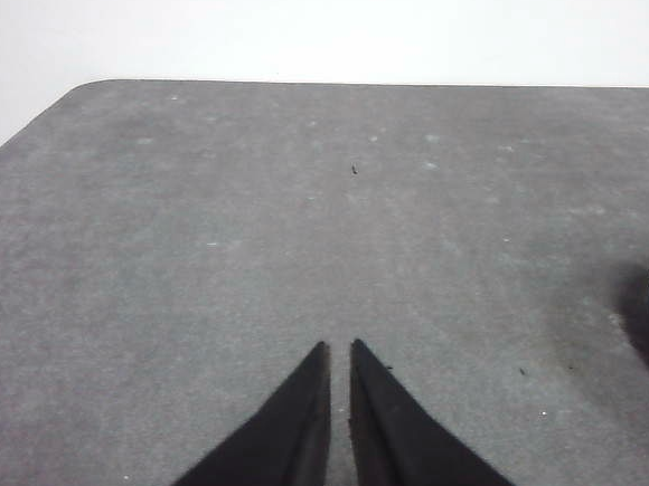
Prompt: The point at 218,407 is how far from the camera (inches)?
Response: Looks like 10.1 in.

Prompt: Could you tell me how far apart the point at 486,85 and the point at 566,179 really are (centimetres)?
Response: ~30.0 cm

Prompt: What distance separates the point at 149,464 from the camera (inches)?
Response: Maybe 9.1 in.

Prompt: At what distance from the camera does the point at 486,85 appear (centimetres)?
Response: That's 72.4 cm.

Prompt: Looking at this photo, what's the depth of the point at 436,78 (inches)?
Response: Around 28.3 in.

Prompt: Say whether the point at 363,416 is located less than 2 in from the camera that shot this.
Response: No.

